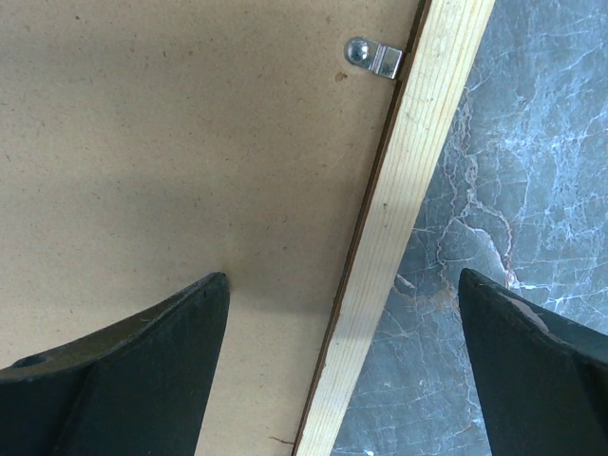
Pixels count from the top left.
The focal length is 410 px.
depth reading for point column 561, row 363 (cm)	7.2
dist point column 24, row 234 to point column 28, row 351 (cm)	6.0
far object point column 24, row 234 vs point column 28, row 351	point column 28, row 351
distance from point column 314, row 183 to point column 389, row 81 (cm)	3.9
